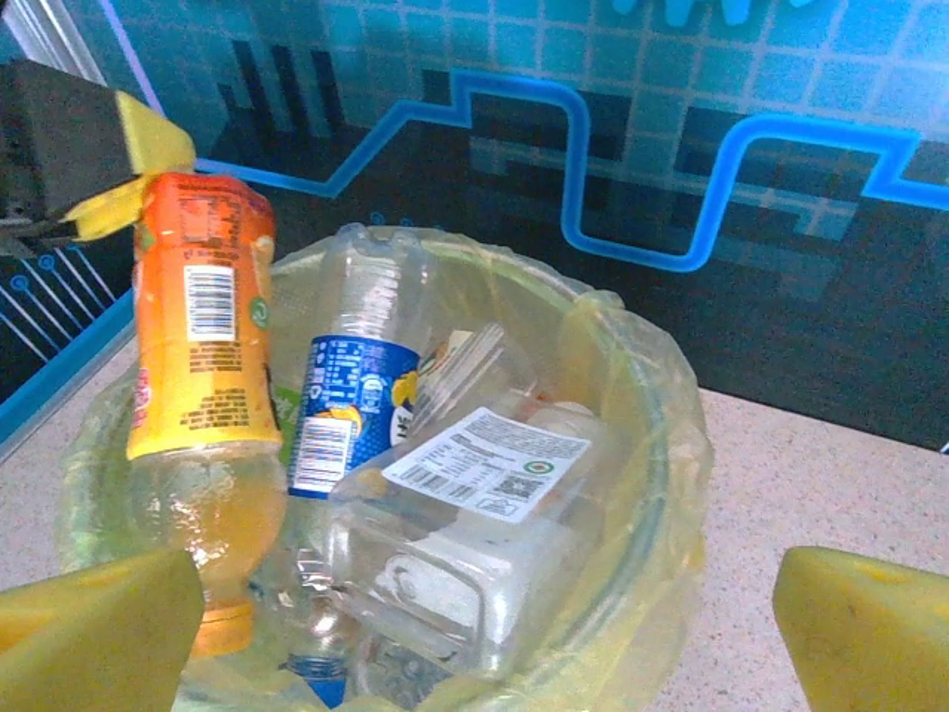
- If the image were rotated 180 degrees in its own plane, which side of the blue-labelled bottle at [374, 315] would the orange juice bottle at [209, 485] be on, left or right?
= right
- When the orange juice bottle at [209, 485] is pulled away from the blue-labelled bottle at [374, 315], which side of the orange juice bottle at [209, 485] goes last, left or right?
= right
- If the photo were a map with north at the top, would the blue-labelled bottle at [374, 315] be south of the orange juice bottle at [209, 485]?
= no
